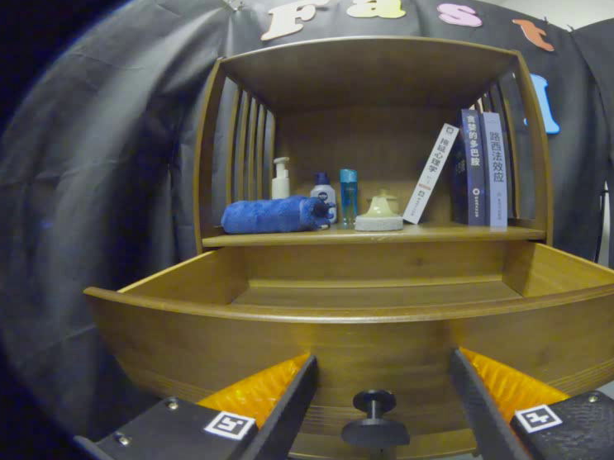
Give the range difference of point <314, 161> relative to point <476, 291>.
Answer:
13.4 in
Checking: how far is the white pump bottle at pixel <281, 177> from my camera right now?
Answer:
25.1 in
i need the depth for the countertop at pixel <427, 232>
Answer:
13.8 in
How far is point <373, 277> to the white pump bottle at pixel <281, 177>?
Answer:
13.8 in
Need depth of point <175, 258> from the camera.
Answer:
30.7 in
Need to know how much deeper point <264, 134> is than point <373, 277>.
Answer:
7.9 in
